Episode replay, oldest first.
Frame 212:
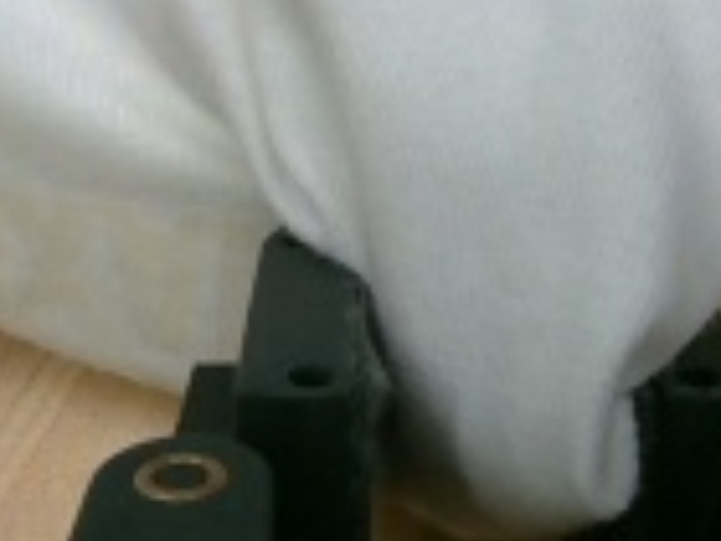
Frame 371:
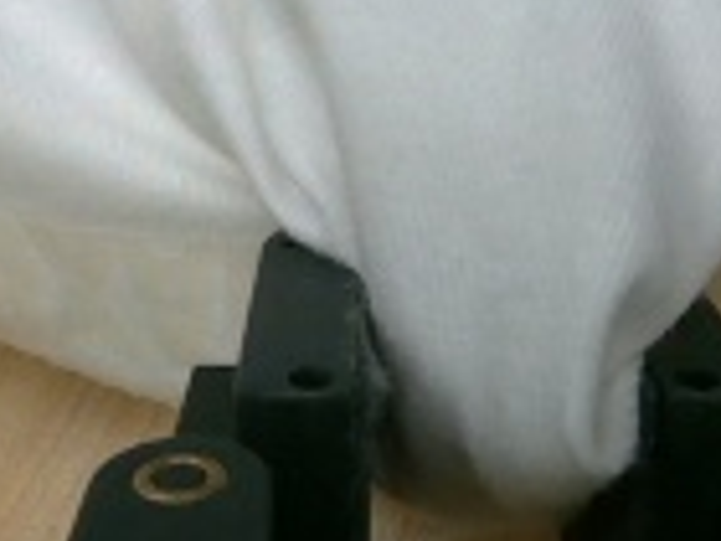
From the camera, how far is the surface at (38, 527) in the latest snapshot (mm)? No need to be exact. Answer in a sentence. The range from the camera to the surface at (38, 527) in the latest snapshot is 137 mm.
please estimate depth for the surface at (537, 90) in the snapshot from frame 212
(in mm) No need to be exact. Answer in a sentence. Along the camera's viewing axis, the surface at (537, 90) in the snapshot from frame 212 is 77 mm out.
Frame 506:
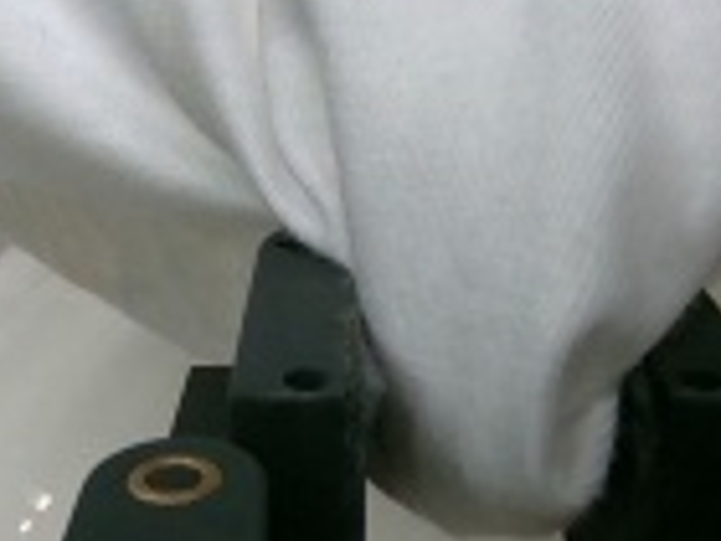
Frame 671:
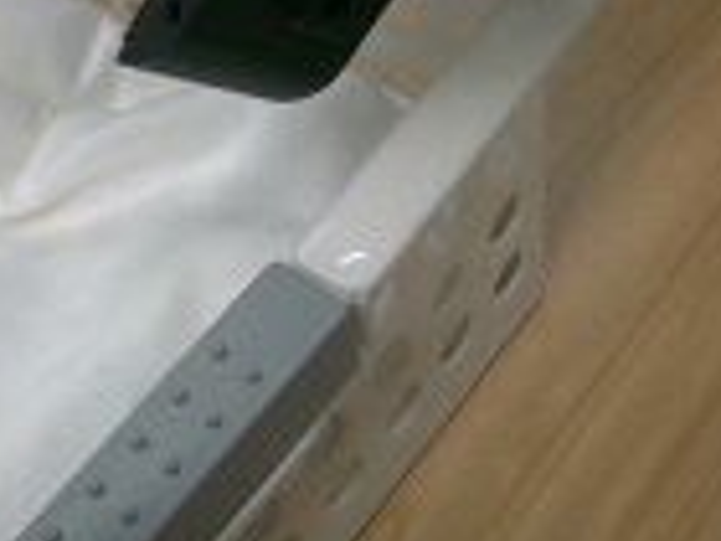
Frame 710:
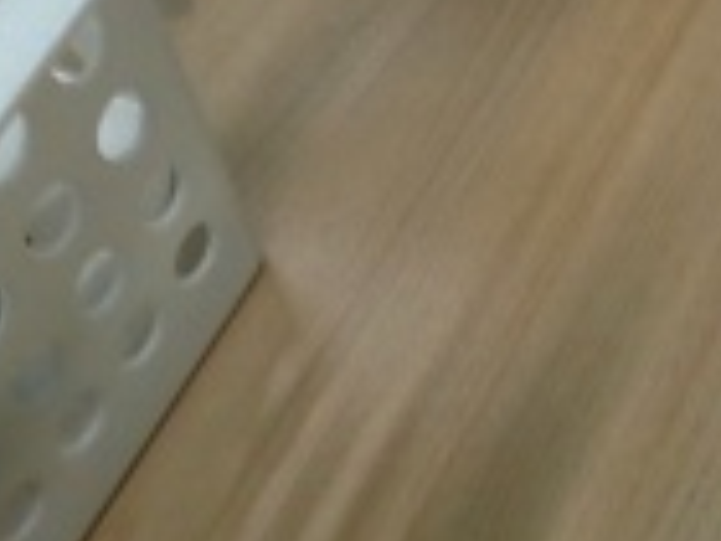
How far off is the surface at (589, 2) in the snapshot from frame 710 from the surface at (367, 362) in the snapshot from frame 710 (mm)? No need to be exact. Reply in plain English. Straight-line distance, the surface at (367, 362) in the snapshot from frame 710 to the surface at (589, 2) in the snapshot from frame 710: 81 mm.
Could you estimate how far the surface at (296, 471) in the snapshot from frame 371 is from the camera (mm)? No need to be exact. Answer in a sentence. The depth at the surface at (296, 471) in the snapshot from frame 371 is 76 mm.
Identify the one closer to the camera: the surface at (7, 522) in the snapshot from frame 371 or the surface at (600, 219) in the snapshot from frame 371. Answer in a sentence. Between the surface at (600, 219) in the snapshot from frame 371 and the surface at (7, 522) in the snapshot from frame 371, the nearer to the camera turns out to be the surface at (600, 219) in the snapshot from frame 371.
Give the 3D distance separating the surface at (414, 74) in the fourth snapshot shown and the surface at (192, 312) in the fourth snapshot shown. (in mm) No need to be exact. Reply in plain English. Straight-line distance, the surface at (414, 74) in the fourth snapshot shown to the surface at (192, 312) in the fourth snapshot shown: 55 mm.
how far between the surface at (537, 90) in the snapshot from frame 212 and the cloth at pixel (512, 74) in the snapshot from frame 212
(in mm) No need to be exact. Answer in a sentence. The surface at (537, 90) in the snapshot from frame 212 and the cloth at pixel (512, 74) in the snapshot from frame 212 sit about 2 mm from each other.
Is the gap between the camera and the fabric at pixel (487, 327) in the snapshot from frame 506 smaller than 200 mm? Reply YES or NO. YES
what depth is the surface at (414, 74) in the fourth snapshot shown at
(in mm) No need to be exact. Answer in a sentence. The range from the camera to the surface at (414, 74) in the fourth snapshot shown is 187 mm.
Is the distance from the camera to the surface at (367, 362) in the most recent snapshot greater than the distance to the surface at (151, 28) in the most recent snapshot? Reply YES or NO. YES
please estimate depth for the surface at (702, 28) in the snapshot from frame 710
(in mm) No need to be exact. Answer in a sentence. The surface at (702, 28) in the snapshot from frame 710 is at a depth of 199 mm.
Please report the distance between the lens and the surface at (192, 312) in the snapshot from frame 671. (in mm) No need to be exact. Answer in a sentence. The surface at (192, 312) in the snapshot from frame 671 appears at a camera distance of 168 mm.
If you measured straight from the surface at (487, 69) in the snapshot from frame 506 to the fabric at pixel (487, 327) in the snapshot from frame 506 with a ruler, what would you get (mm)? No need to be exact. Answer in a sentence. A straight line from the surface at (487, 69) in the snapshot from frame 506 to the fabric at pixel (487, 327) in the snapshot from frame 506 would be 19 mm long.
